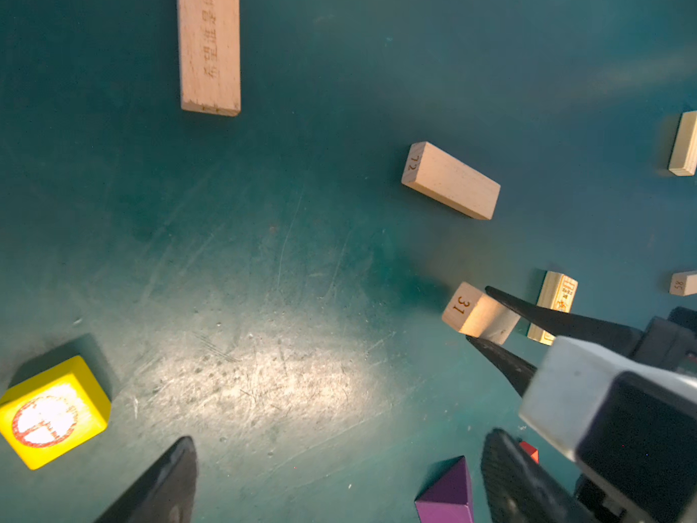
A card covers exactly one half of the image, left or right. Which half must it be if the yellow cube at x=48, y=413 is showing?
right
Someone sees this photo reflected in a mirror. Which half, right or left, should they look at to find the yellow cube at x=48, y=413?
right
